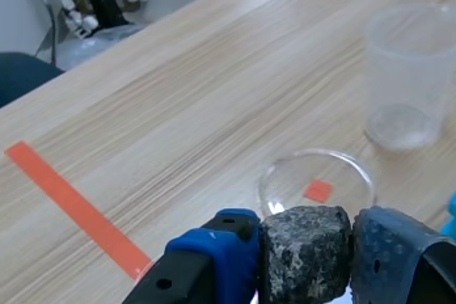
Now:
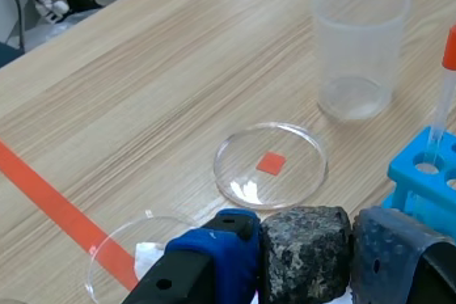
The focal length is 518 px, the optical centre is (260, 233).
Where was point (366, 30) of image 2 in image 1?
[423, 60]
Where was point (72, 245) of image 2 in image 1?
[115, 268]
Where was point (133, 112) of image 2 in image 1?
[175, 133]
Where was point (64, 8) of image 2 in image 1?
[93, 24]
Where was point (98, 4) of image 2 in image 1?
[127, 21]
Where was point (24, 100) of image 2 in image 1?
[66, 117]
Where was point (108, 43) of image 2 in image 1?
[150, 63]
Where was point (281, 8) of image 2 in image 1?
[324, 32]
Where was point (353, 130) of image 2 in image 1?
[401, 159]
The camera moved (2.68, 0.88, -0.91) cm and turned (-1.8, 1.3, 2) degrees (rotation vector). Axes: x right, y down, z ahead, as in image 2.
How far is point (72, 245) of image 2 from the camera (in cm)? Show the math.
Match in image 1: (115, 268)
Lens distortion: small
Corrected for the turn = (115, 268) rotated by (1.8, -1.3, -2) degrees = (104, 257)
Disparity in x = 104 - 72 = 32 px
Pixels from centre = 104 - 260 = -156 px
Depth = (focal length * move right - pixels from centre * move ahead) / disparity = (518 * 2.68 - (-156) * (-0.91)) / 32 = (1388.24 - 141.96) / 32 = 1246.28 / 32 = 38.9 cm
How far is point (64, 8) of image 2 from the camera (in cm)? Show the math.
Match in image 1: (93, 24)
Lens distortion: small
Corrected for the turn = (93, 24) rotated by (1.8, -1.3, -2) degrees = (70, 9)
Disparity in x = 70 - 64 = 6 px, too small to triangulate
Depth by eye ~ 177.9 cm
